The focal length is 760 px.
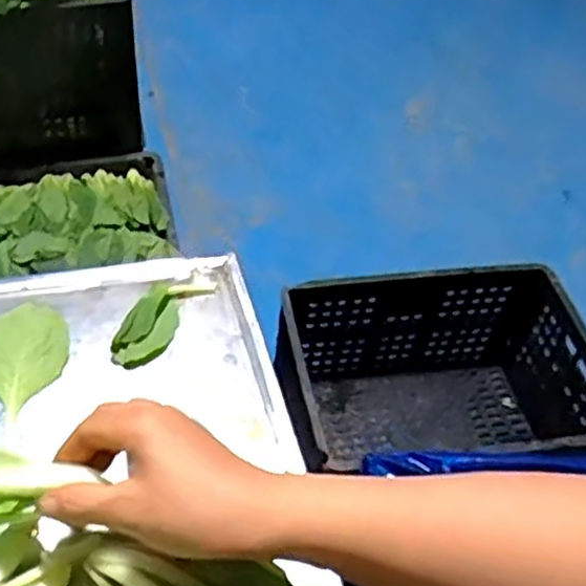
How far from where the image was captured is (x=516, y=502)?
0.37m

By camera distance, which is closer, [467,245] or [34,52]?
[34,52]

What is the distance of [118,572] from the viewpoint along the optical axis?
0.42 m

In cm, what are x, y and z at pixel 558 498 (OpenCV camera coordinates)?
(11.8, 9.3, 36.8)

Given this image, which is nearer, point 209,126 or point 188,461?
point 188,461

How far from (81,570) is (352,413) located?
1009mm

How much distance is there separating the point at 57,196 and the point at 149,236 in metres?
0.16

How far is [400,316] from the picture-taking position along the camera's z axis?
1.37 metres

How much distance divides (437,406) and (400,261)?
1.476 feet

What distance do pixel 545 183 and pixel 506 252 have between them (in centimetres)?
17.4

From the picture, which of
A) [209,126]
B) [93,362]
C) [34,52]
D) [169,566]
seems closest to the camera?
[169,566]

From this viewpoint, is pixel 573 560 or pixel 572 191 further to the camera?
pixel 572 191

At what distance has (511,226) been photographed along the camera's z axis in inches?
70.25

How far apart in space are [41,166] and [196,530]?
976 mm

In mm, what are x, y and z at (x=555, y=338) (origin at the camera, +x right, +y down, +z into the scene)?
(422, 72, 1313)

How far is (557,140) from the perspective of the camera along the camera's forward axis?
66.63 inches

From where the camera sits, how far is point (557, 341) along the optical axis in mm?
1312

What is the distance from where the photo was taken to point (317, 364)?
141.3cm

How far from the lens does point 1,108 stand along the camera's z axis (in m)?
1.12

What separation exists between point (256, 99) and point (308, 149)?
0.20 metres

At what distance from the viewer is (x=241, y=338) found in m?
0.56

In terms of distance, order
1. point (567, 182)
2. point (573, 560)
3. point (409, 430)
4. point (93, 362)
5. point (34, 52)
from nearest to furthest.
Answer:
point (573, 560) < point (93, 362) < point (34, 52) < point (409, 430) < point (567, 182)

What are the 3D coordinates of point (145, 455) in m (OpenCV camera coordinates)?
(-0.073, 0.080, 0.373)
